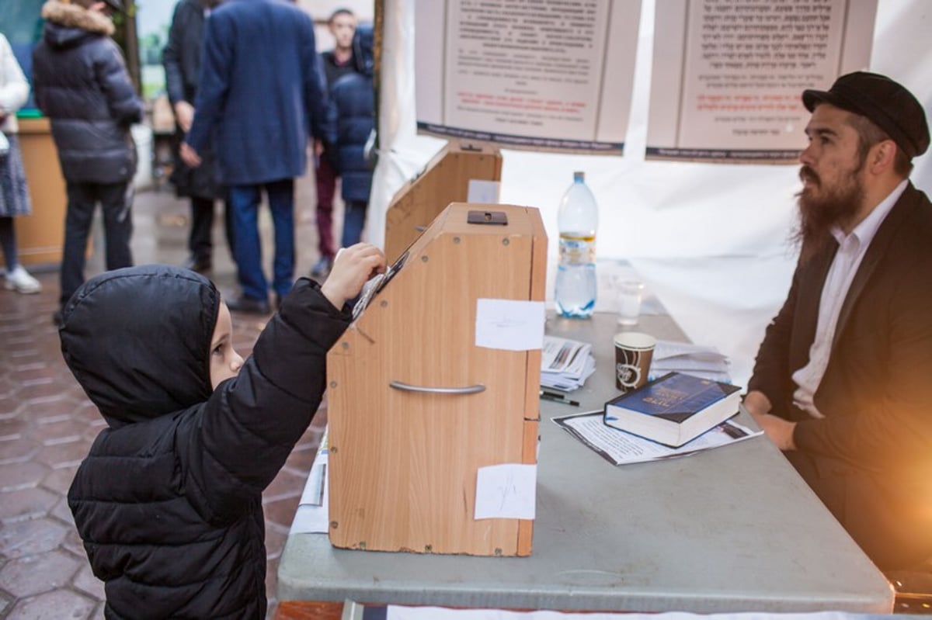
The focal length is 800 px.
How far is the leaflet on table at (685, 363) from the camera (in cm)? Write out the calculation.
Edge pixels: (652, 359), (729, 362)
Physical span ≈ 20.3 cm
Span in pixels = √((729 − 652)² + (362 − 359)²) = 77 px
Distance = focal length × physical span ÷ span in pixels = 800 × 20.3 ÷ 77 = 210.9 cm
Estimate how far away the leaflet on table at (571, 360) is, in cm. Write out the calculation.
Edge pixels: (567, 338), (567, 392)
Physical span ≈ 13.5 cm
Span in pixels = 392 − 338 = 54 px
Distance = focal length × physical span ÷ span in pixels = 800 × 13.5 ÷ 54 = 200.0 cm
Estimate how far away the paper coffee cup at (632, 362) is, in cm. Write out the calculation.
Edge pixels: (631, 332), (631, 391)
Physical span ≈ 14.1 cm
Span in pixels = 391 − 332 = 59 px
Distance = focal length × physical span ÷ span in pixels = 800 × 14.1 ÷ 59 = 191.2 cm
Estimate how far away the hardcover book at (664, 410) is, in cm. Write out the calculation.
Edge pixels: (603, 420), (741, 388)
Physical span ≈ 30.3 cm
Span in pixels = √((741 − 603)² + (420 − 388)²) = 142 px
Distance = focal length × physical span ÷ span in pixels = 800 × 30.3 ÷ 142 = 170.7 cm
